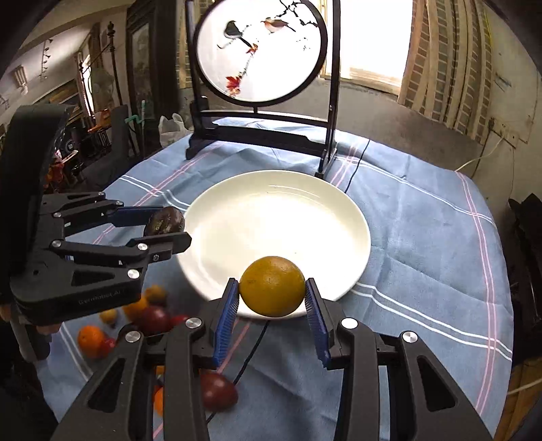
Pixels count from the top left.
The real width of the orange at (x=271, y=285) is roughly 38 mm.
Looking through the camera, the wrinkled dark brown fruit at (x=166, y=221) is about 155 mm away.
In the real scene, the plate at (x=296, y=216) and the blue striped cloth at (x=433, y=279) are separated by 234 mm, point to point.
